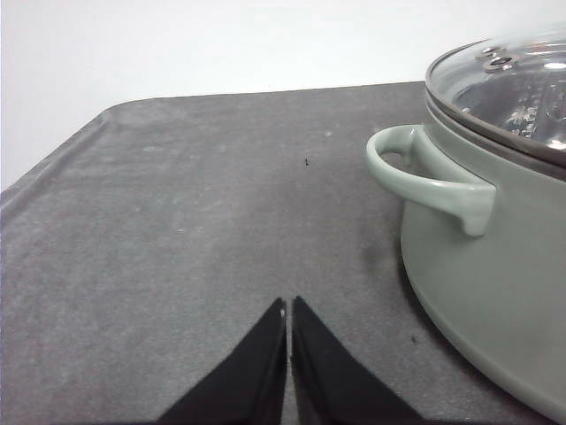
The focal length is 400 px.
> Compare the depth of the spot at pixel x=72, y=249 and the spot at pixel x=231, y=183; which is closer to the camera? Use a full sentence.
Between the spot at pixel x=231, y=183 and the spot at pixel x=72, y=249, the nearer to the camera turns out to be the spot at pixel x=72, y=249.
> Determine whether the spot at pixel x=485, y=340 is positioned farther from the camera than the spot at pixel x=162, y=72. (Y/N)
N.
> Give me the depth of the spot at pixel x=409, y=161. No need to be exact. Use a full sentence.
The range from the camera to the spot at pixel x=409, y=161 is 9 inches.
> Is the spot at pixel x=420, y=406 more remote from the camera than the spot at pixel x=87, y=342? (Y/N)
N.
